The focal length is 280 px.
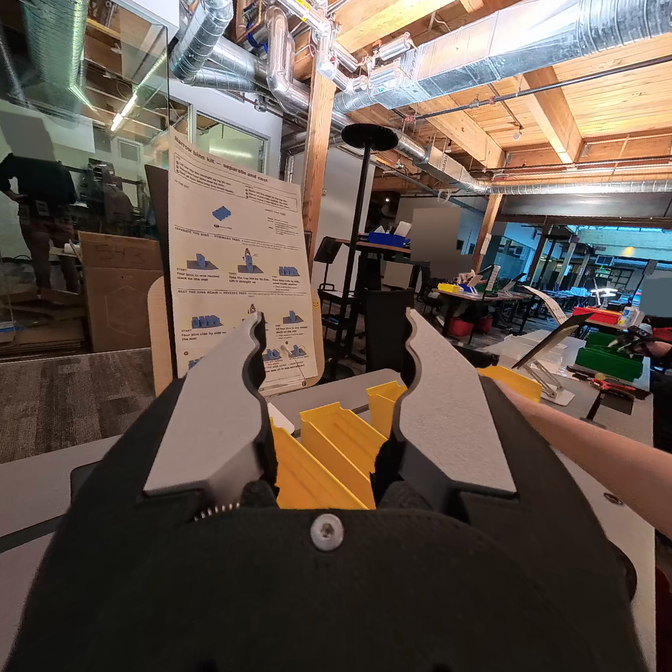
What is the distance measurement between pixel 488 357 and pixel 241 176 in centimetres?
57.9

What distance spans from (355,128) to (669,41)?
3.136 metres

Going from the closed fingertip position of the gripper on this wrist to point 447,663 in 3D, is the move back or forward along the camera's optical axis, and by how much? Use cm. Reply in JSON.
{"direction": "back", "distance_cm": 11.5}

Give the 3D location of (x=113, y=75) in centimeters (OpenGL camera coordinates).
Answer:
(-265.8, 311.3, -336.3)

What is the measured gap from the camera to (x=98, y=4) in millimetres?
2569

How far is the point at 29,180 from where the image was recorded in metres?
2.882

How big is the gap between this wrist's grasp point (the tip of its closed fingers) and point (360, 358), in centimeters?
289.5

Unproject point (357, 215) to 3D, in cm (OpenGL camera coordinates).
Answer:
(16.4, 90.8, -211.8)

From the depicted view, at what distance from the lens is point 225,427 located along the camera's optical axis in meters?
0.074

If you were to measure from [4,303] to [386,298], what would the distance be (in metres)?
3.138

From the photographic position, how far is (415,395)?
8.3cm

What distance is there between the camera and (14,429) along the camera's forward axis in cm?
144.6

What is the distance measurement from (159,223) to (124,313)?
2421 millimetres

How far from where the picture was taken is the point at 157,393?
444 mm

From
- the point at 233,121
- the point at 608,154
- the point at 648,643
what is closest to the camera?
the point at 648,643

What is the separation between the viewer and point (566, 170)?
4908 millimetres

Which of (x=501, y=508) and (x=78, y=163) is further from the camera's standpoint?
(x=78, y=163)

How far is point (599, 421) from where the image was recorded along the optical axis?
1.054 m

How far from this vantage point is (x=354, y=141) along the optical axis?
202.7 cm

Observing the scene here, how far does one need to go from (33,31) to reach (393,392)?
209.04 inches

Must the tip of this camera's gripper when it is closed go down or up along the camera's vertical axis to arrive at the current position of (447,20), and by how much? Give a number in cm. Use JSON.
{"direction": "up", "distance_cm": 307.1}

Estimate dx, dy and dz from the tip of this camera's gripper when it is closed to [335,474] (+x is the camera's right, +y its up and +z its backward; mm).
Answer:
(-1, -256, -338)

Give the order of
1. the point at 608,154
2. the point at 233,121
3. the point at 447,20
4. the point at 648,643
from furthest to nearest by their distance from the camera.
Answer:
the point at 608,154 → the point at 233,121 → the point at 447,20 → the point at 648,643

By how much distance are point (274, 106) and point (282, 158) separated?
2.991 ft

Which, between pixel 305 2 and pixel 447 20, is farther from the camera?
pixel 447 20

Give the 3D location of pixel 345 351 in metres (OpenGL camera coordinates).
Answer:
(0.104, -0.172, -3.040)

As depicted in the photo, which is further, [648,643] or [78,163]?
[78,163]
